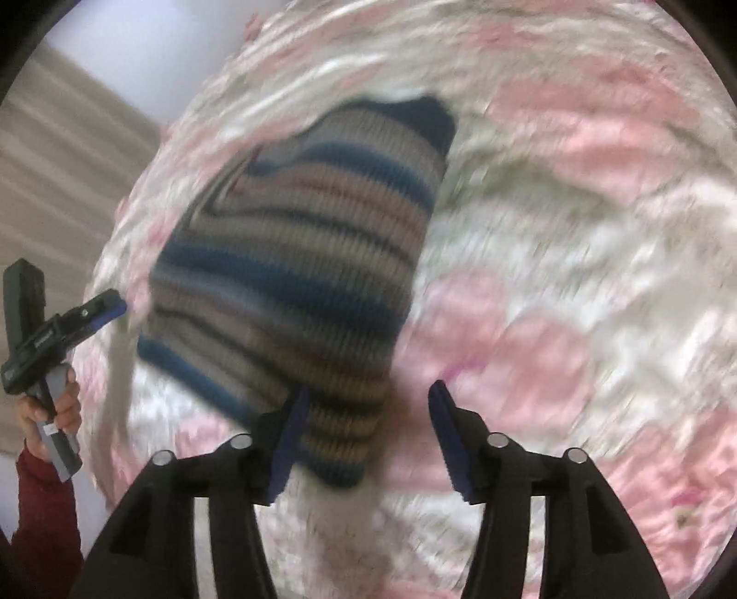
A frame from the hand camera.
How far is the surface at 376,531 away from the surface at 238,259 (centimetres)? About 22.0 cm.
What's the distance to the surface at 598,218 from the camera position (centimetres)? About 16.4 cm.
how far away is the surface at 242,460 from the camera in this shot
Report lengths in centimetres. About 6.8 cm.
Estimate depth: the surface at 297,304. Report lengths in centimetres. About 16.3 cm.
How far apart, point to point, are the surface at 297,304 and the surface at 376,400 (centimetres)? About 7.7 cm.
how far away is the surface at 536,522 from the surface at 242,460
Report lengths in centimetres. About 18.6 cm.
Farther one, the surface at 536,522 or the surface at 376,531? The surface at 376,531.
